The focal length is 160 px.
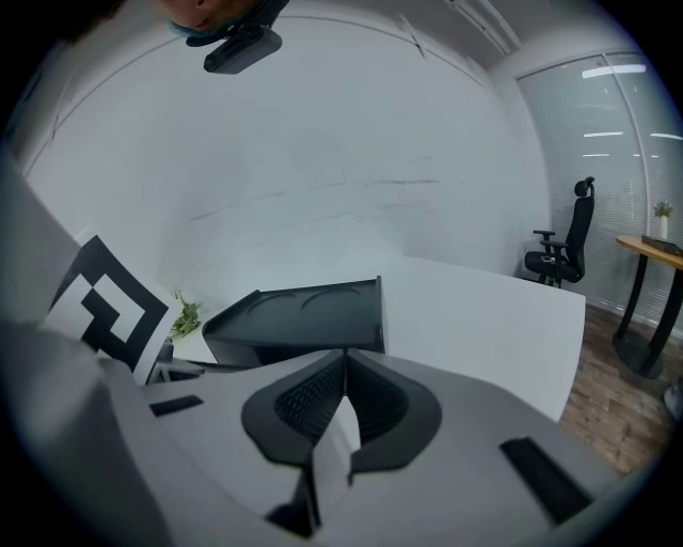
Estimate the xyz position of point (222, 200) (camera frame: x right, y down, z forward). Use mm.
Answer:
(-353, -207, 383)

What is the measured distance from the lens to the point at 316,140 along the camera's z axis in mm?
435

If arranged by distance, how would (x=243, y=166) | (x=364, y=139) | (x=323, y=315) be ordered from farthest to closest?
(x=364, y=139) → (x=243, y=166) → (x=323, y=315)

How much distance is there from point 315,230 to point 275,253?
5.62 inches

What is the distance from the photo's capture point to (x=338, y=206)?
0.505m

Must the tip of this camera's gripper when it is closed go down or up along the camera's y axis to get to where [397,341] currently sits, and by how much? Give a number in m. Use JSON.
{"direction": "down", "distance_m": 0.046}

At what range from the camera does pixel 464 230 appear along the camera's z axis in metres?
0.746

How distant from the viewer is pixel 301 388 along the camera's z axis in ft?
0.205

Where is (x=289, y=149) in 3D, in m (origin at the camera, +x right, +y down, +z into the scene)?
(-0.167, -0.378, 0.415)

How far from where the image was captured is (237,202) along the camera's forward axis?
0.400 m

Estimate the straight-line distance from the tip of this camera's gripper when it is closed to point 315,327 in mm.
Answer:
52

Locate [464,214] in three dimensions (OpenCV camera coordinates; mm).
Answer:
(653, -309, 726)

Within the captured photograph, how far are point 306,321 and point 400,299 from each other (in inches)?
8.53

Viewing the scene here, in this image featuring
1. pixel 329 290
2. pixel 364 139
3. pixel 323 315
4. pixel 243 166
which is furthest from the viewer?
pixel 364 139

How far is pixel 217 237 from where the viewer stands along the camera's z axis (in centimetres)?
39.9

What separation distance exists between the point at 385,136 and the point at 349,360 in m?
0.727

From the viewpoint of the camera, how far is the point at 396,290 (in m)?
0.359

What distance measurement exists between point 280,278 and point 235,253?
0.156 metres

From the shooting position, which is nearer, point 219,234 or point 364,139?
point 219,234

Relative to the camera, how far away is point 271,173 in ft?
1.364

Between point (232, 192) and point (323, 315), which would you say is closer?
point (323, 315)

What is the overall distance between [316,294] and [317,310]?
0.167 feet

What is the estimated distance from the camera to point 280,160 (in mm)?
415

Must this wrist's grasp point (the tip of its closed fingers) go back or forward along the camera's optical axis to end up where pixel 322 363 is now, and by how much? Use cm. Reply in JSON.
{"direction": "back", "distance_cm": 2.4}

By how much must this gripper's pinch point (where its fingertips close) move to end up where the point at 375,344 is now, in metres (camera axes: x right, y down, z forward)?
(0.033, 0.008, 0.021)

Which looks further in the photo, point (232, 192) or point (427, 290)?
point (232, 192)

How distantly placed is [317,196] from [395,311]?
1.331 feet
